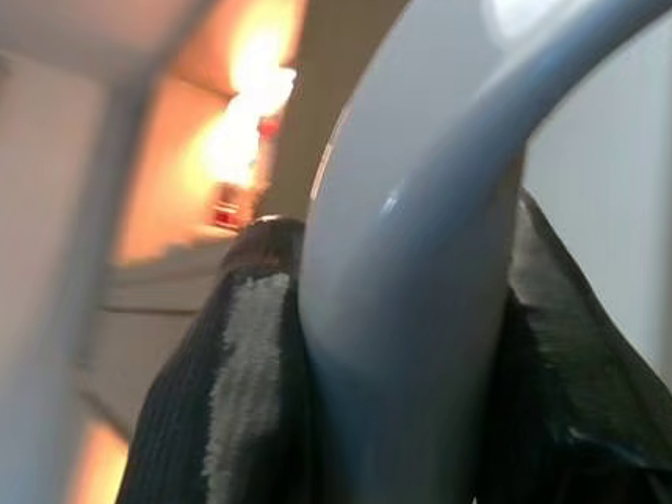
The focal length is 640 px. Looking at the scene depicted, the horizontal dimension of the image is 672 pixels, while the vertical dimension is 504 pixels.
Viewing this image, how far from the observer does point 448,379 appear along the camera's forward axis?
64 millimetres

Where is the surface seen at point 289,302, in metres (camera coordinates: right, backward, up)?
(-0.005, -0.068, -0.005)

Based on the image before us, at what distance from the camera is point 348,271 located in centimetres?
6.1

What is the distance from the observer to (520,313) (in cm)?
6.8

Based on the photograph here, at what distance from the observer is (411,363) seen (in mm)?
62

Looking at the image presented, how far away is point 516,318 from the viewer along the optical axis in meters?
0.07

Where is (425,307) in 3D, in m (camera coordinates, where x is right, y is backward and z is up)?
(0.008, -0.060, -0.005)

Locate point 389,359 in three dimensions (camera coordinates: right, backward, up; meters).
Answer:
(0.005, -0.062, -0.010)

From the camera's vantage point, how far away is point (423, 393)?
64mm

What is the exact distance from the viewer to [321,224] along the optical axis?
0.208ft

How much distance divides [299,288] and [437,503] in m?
0.03

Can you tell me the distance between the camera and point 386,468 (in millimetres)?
68

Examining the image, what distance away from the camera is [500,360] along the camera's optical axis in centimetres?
6.8
